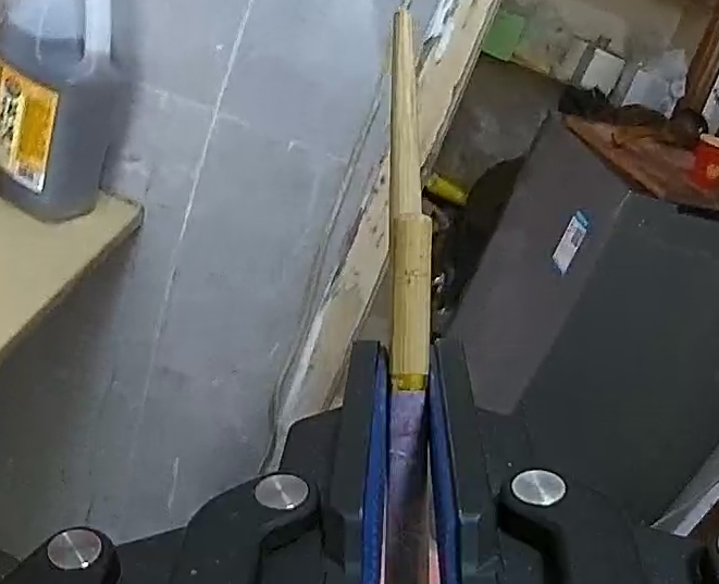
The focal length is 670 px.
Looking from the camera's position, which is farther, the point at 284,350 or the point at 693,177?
the point at 693,177

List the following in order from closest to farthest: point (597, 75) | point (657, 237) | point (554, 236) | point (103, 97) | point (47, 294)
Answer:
1. point (47, 294)
2. point (103, 97)
3. point (657, 237)
4. point (554, 236)
5. point (597, 75)

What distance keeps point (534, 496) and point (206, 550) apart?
0.041 meters

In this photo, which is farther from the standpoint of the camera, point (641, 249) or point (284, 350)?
point (641, 249)

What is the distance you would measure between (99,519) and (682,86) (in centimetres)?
171.8

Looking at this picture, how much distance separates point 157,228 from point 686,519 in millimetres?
1109

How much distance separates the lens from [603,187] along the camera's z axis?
3.429 ft

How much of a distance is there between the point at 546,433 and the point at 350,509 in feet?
3.861

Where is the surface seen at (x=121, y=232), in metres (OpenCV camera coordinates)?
(-0.226, -0.051, 0.607)

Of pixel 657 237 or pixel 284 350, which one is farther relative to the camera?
pixel 657 237

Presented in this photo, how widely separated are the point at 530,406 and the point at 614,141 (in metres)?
0.500

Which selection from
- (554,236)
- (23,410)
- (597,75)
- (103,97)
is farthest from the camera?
(597,75)

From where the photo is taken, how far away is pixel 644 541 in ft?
0.252

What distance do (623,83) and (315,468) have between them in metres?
1.847

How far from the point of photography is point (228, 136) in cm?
60.6

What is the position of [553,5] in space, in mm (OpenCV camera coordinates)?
(557, -814, 1746)

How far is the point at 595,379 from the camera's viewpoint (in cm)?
111.9

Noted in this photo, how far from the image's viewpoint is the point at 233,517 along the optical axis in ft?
0.267

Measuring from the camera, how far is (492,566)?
0.076m

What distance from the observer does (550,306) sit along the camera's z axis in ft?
3.689

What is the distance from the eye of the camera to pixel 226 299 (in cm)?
68.8

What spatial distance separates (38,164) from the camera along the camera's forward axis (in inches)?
20.74

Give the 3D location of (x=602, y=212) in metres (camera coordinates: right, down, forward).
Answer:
(0.390, -0.121, 1.026)
